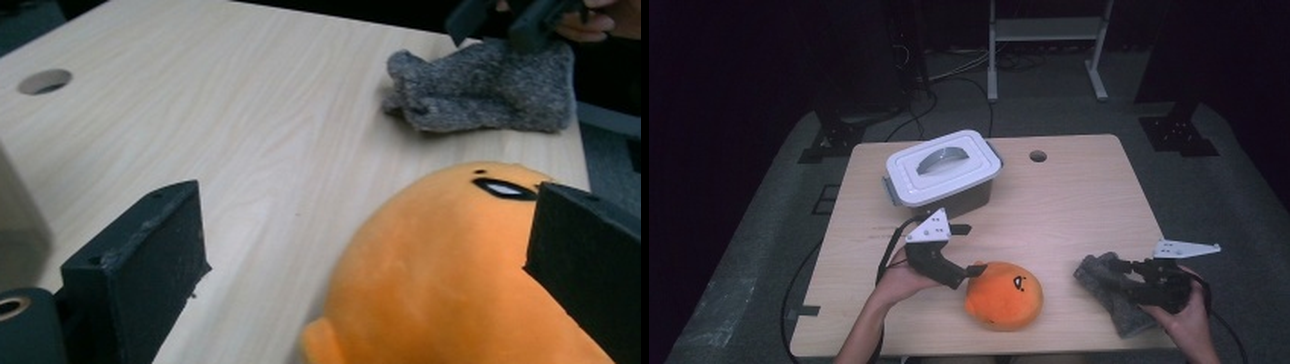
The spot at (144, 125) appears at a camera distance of 35.5cm.
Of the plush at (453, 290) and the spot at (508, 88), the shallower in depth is the plush at (453, 290).
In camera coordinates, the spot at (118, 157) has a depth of 32.7cm.
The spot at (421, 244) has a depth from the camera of 15.6cm.
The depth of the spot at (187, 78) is 40.9cm.
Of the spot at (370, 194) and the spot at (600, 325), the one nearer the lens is the spot at (600, 325).
